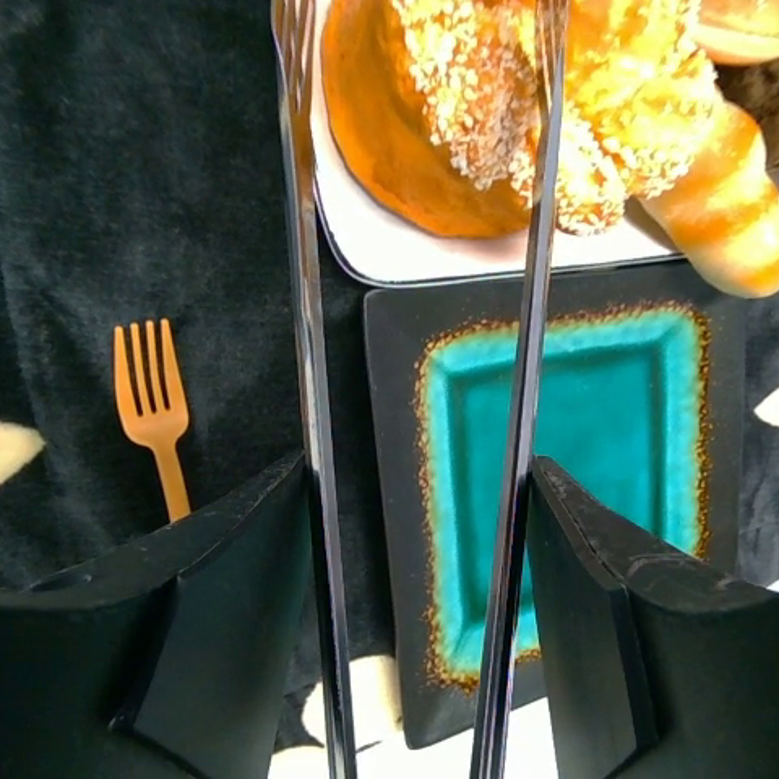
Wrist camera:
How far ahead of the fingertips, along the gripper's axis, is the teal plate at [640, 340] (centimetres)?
About 14.1cm
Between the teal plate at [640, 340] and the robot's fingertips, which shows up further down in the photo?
The robot's fingertips
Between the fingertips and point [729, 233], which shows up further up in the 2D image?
Point [729, 233]
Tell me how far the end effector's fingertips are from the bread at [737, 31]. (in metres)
About 0.215m
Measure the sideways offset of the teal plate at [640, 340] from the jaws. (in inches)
4.0in to the right
